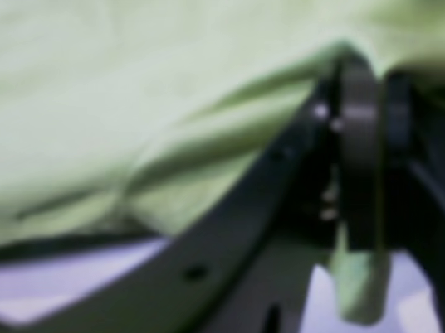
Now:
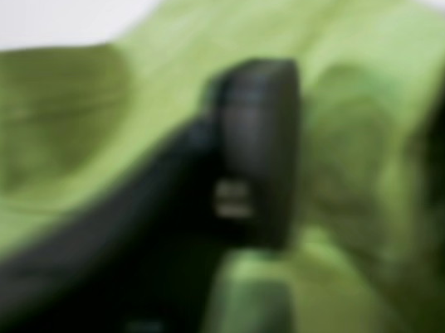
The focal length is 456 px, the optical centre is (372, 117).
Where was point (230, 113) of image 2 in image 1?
moved
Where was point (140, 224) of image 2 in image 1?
on the gripper
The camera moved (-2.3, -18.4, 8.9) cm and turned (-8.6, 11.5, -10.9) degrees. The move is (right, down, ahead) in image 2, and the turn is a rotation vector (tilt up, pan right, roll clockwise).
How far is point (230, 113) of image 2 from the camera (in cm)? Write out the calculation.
Match in image 1: it moved, so can't triangulate
Depth by eye: about 8.6 cm
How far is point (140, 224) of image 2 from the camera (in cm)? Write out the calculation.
Match in image 1: it moves with the camera, so can't triangulate
Depth by eye: about 6.6 cm
